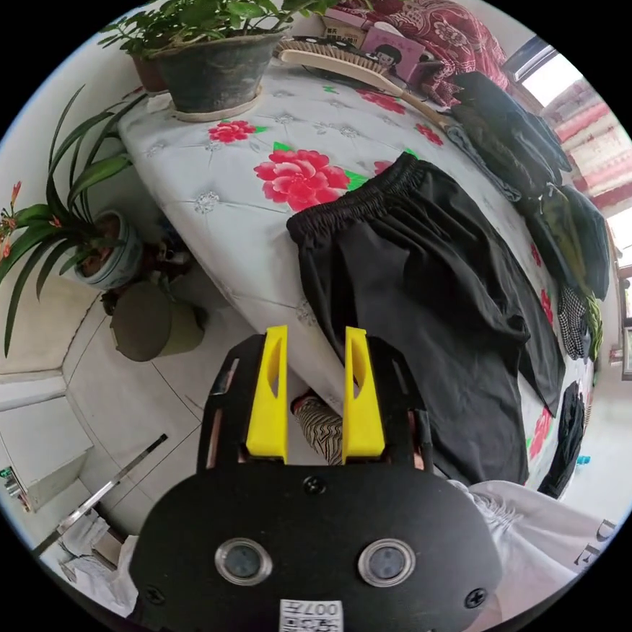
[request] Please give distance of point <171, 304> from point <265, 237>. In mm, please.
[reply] 589 millimetres
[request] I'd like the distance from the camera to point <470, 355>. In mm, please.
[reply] 249 millimetres
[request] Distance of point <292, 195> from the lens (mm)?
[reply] 227 millimetres
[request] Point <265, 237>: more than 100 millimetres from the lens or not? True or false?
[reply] True
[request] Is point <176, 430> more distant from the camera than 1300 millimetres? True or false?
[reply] False
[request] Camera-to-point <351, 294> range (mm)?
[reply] 214 millimetres
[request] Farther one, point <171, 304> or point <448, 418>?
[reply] Point <171, 304>
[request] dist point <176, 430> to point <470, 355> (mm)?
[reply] 1245 millimetres
